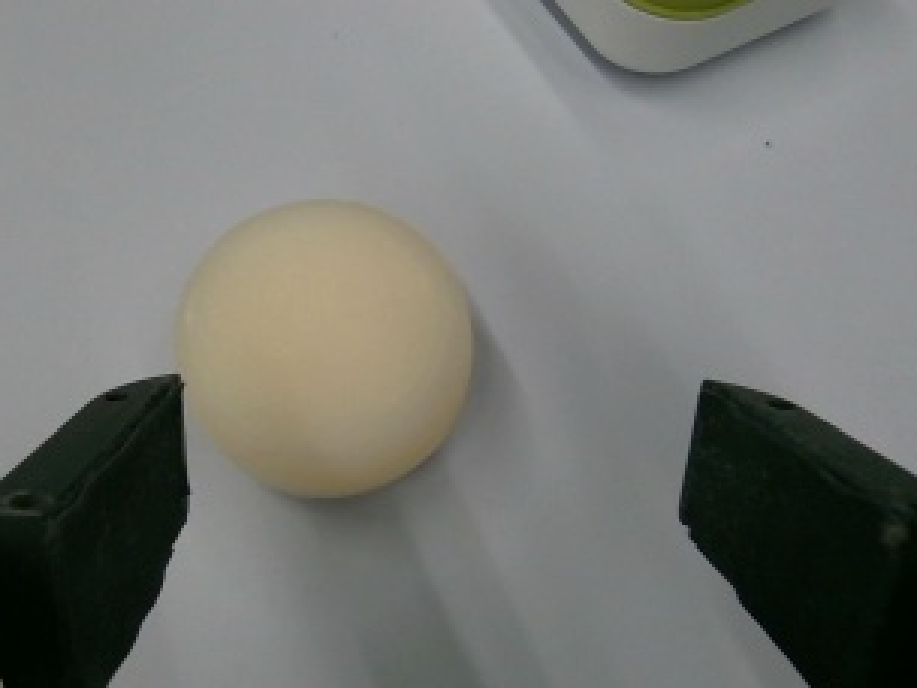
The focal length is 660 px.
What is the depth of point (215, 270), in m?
0.14
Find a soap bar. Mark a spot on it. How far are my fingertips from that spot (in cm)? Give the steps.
Where the fingertips would meet: at (421, 399), depth ≈ 11.2 cm
Soap bar: at (324, 348), depth ≈ 13.0 cm
Forward = object depth - fingertip depth = 13.0 - 11.2 = 1.8 cm
Right of the fingertips ≈ -1.8 cm
Down from the fingertips ≈ -0.9 cm
Distance = √(forward² + right² + down²) = √(1.8² + (-1.8)² + (-0.9)²) = 2.7 cm
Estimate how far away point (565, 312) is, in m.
0.17
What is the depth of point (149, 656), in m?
0.15
